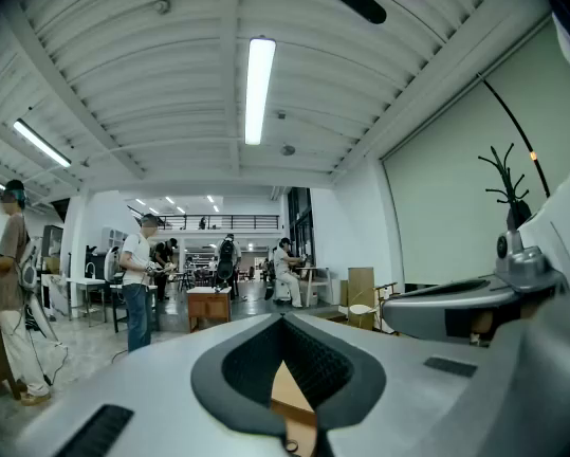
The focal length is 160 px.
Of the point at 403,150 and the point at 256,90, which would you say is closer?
the point at 256,90

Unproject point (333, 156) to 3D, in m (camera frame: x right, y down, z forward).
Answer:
(0.847, -1.267, 2.606)

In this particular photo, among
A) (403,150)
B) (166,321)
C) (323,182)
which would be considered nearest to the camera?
(403,150)

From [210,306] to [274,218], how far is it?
3647 mm

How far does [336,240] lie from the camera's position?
3126mm

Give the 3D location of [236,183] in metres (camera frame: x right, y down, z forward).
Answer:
(-0.917, -0.859, 2.902)

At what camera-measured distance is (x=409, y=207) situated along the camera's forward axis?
1764 millimetres

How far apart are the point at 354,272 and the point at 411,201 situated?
4.590 feet

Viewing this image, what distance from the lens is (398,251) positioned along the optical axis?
1875 mm

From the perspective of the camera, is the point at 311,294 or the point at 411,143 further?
the point at 311,294

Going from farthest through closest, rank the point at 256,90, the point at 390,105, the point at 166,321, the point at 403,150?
the point at 166,321 > the point at 403,150 > the point at 390,105 > the point at 256,90

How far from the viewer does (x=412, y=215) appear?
1.718m

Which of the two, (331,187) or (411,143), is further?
(331,187)

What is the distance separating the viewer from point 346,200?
281.8 centimetres

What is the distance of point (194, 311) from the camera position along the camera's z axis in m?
1.887

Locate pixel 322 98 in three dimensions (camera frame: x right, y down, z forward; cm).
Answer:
(42.9, -148.8, 153.5)

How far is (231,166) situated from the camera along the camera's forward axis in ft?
8.852

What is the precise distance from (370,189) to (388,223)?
580 millimetres

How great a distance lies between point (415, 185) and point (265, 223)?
4145 millimetres

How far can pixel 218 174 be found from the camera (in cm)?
264.4

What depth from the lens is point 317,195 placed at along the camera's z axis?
3.971m

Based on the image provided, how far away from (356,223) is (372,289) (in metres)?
1.071

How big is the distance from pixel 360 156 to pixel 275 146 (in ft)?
4.294
